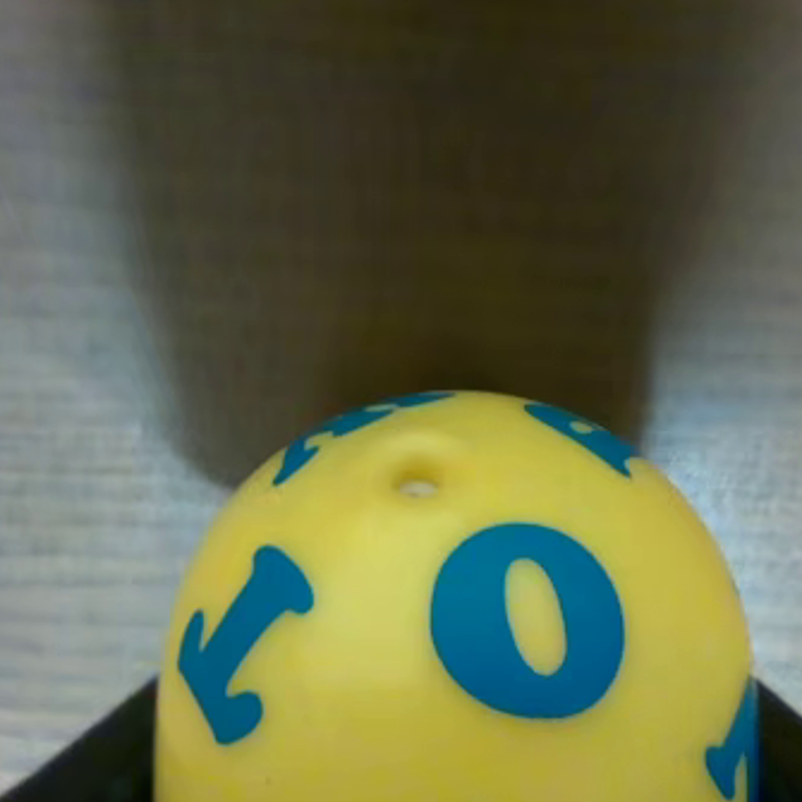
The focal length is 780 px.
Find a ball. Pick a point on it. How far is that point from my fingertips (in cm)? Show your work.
Where the fingertips would meet: at (435, 679), depth ~ 9.5 cm
Ball: at (451, 618), depth ~ 6.1 cm
Ahead = object depth - fingertip depth = 6.1 - 9.5 = -3.4 cm
Right of the fingertips ~ 0.2 cm
Down from the fingertips ~ -1.7 cm
Distance = sqrt(ahead**2 + right**2 + down**2) = sqrt((-3.4)**2 + 0.2**2 + (-1.7)**2) = 3.8 cm
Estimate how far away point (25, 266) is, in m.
0.09
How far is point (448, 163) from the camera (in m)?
0.09
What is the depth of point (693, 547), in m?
0.07
